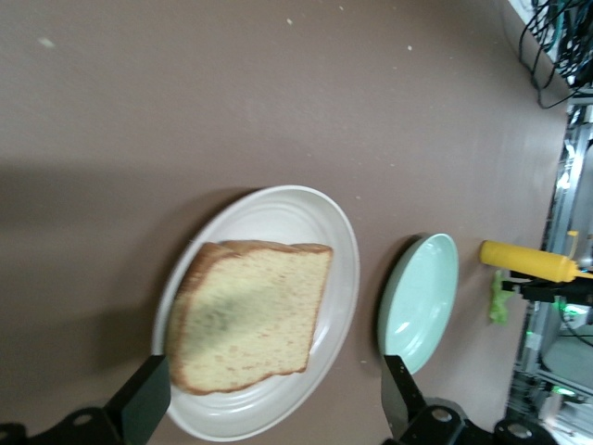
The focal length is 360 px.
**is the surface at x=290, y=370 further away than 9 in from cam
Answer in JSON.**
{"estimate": true}

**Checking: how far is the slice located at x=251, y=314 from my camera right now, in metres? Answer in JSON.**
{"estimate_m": 0.267}

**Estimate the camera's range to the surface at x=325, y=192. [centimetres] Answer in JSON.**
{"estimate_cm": 33.4}

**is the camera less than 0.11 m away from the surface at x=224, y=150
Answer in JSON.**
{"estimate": false}

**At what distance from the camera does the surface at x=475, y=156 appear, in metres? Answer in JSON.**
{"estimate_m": 0.594}

